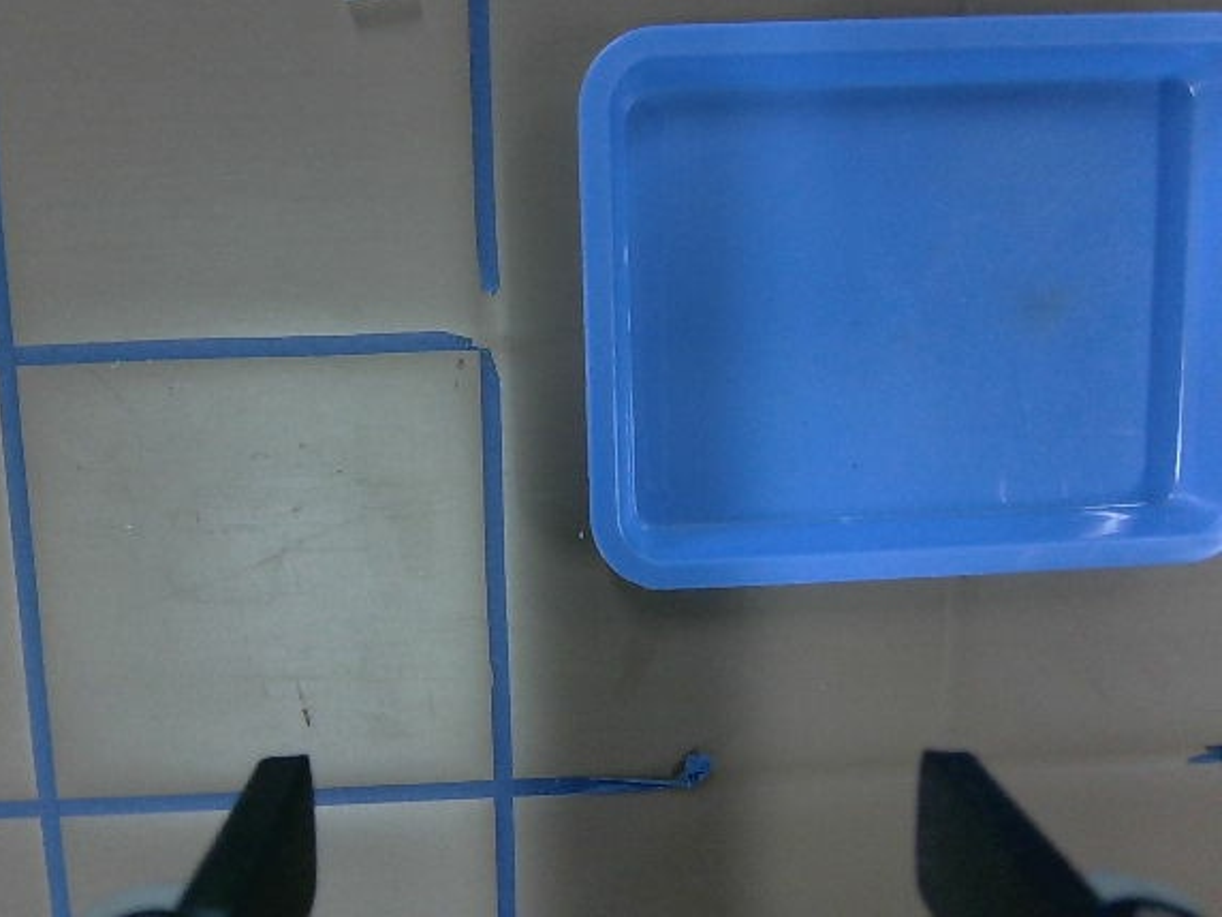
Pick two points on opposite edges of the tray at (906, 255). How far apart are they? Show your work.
Physical size ≈ 25.7 cm
Edges: (899, 19), (913, 575)
Size in the image = sqrt((913 - 899)^2 + (575 - 19)^2) = 556 px
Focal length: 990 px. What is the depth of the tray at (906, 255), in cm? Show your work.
Depth = focal length * physical size / size in the image = 990 * 25.7 / 556 = 45.8 cm
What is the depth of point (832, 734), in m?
0.52
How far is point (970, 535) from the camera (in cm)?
48.4
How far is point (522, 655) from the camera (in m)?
0.52
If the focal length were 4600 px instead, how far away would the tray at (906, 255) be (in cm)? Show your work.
Depth = focal length * physical size / size in the image = 4600 * 25.7 / 556 = 212.6 cm
